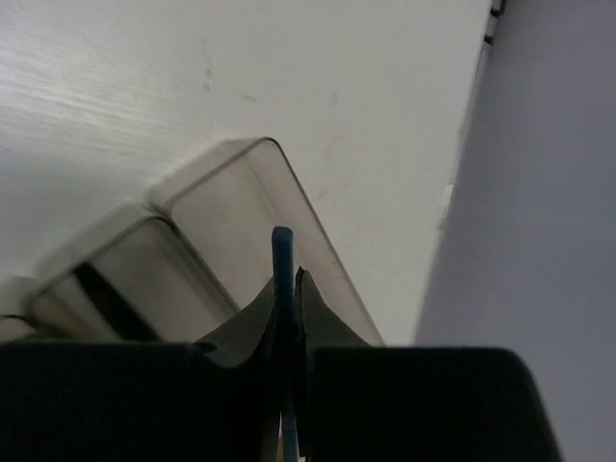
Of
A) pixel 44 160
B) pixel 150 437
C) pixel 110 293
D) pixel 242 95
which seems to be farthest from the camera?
pixel 242 95

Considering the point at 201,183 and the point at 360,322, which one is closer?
the point at 201,183

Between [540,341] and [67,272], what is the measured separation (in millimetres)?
418

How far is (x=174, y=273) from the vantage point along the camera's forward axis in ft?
0.881

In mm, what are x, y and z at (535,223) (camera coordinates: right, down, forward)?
(238, -13, 391)

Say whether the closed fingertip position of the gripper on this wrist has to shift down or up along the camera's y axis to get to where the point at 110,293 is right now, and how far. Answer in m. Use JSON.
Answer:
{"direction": "down", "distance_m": 0.021}

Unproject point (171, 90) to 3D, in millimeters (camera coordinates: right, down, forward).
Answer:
(-88, -94, 241)

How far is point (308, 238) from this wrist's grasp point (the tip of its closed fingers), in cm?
17.8

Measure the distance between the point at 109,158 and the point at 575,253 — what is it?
40.7 centimetres

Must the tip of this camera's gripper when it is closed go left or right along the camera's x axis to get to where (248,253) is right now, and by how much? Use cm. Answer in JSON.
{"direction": "left", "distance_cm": 4.1}

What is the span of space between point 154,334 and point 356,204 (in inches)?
7.93

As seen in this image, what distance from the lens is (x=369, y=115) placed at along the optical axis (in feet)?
1.100

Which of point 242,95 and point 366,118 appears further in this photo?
point 366,118

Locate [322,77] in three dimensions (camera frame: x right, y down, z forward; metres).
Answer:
(0.012, -0.128, 0.301)

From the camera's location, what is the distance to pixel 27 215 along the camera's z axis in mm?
213

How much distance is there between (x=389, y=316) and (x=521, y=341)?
0.138 metres

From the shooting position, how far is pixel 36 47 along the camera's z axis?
200 millimetres

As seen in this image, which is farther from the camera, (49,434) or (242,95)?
(242,95)

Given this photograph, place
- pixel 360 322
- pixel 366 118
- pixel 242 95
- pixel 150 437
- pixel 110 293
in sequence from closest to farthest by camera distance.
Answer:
pixel 150 437 < pixel 110 293 < pixel 242 95 < pixel 366 118 < pixel 360 322

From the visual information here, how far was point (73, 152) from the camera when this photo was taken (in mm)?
219

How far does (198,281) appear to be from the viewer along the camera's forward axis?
0.280 meters

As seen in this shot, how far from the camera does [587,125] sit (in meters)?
0.363

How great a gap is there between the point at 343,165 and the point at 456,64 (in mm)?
175

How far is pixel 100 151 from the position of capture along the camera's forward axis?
227mm

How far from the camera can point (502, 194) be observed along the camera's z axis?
420mm

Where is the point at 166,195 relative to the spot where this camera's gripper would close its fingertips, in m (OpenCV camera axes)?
(-0.090, -0.044, 0.104)

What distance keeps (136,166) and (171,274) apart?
0.258ft
